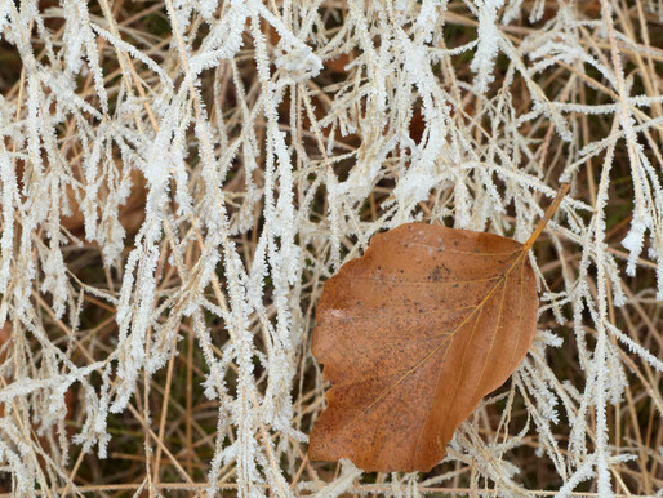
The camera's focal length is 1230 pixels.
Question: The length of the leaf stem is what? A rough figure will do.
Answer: Approx. 2 centimeters.

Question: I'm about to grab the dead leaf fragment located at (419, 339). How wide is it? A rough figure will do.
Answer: Approx. 5 centimeters.

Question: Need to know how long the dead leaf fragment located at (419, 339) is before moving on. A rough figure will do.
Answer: Approx. 9 centimeters.

